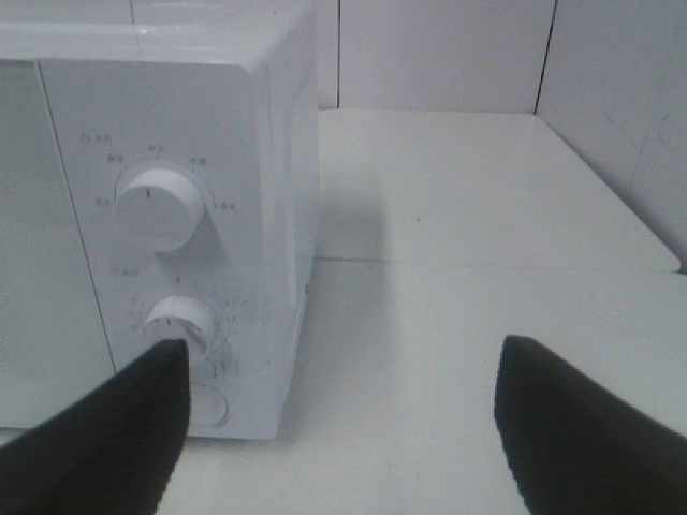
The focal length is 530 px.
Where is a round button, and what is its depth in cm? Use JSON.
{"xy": [161, 206], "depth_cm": 24.3}
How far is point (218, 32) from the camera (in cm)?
29.7
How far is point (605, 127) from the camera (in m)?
0.778
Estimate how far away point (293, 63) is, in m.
0.347
